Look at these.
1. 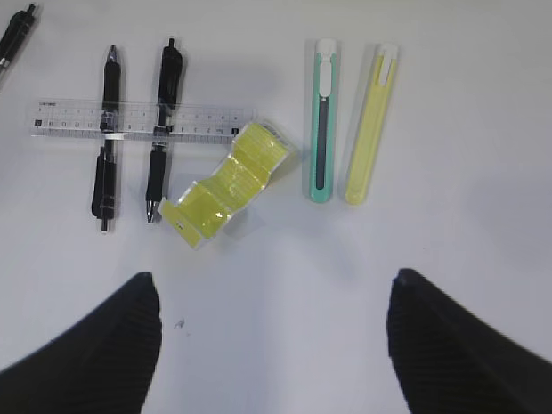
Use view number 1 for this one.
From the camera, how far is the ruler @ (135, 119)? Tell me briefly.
Its depth is about 338 mm.

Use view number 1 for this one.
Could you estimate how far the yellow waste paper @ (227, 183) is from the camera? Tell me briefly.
Close to 332 mm.

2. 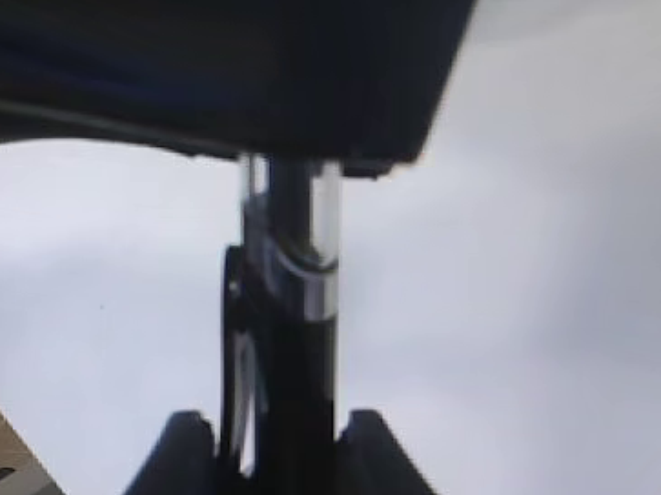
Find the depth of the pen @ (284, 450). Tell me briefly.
Its depth is about 110 mm.

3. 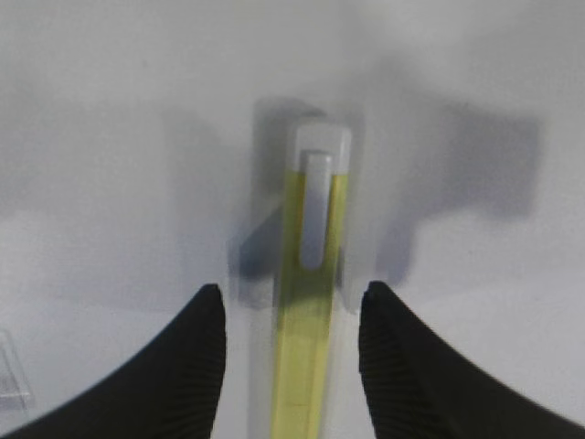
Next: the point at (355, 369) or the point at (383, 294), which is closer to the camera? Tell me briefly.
The point at (383, 294) is nearer.

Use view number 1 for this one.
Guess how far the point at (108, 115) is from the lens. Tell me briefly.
It's roughly 335 mm from the lens.

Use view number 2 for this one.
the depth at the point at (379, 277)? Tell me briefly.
I'd estimate 401 mm.

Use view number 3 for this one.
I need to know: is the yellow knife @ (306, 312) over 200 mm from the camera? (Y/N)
N.

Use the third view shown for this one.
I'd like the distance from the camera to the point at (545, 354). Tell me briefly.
It's roughly 137 mm from the lens.

